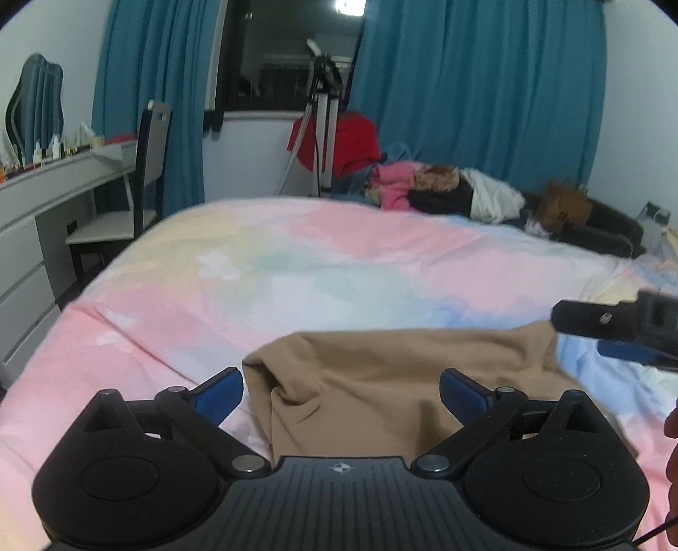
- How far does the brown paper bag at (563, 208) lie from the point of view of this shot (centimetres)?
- About 139cm.
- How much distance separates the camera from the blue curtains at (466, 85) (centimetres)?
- About 129cm.
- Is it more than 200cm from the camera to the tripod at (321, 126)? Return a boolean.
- False
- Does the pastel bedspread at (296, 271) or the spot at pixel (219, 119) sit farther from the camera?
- The spot at pixel (219, 119).
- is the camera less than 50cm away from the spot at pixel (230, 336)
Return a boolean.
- True
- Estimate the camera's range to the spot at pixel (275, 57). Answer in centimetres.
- About 134cm.
